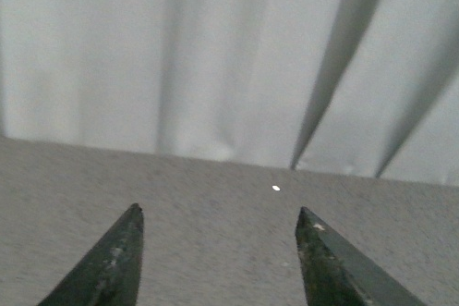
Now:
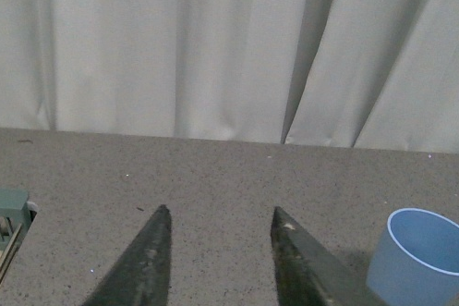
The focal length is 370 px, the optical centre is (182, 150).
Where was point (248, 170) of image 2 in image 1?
[249, 207]
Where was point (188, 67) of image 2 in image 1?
[178, 66]
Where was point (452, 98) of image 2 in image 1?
out of view
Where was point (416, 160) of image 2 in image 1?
[457, 199]
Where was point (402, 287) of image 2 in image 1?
out of view
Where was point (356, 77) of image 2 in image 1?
[396, 93]
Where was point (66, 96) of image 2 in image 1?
[13, 95]
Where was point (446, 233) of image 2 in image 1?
out of view
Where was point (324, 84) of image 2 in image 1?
[356, 101]
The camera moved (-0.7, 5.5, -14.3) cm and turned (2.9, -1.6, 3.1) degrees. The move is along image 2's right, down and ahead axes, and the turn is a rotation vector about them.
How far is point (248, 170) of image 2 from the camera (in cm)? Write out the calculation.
Match in image 1: (249, 207)
Lens distortion: small
Without the rotation = (249, 207) rotated by (-2.9, 1.6, -3.1) degrees = (264, 223)
Shift in y = 223 − 170 = 53 px
Pixels from centre = 223 − 150 = 73 px
Depth = (focal length × move down − pixels from centre × move ahead) / shift = (370 × 5.5 − 73 × (-14.3)) / 53 = (2035 − (-1043.9)) / 53 = 3078.9 / 53 = 58.1 cm
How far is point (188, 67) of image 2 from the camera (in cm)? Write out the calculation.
Match in image 1: (178, 66)
Lens distortion: small
Without the rotation = (178, 66) rotated by (-2.9, 1.6, -3.1) degrees = (184, 86)
Shift in y = 86 − 67 = 19 px
Pixels from centre = 86 − 150 = -64 px
Depth = (focal length × move down − pixels from centre × move ahead) / shift = (370 × 5.5 − (-64) × (-14.3)) / 19 = (2035 − 915.2) / 19 = 1119.8 / 19 = 58.9 cm
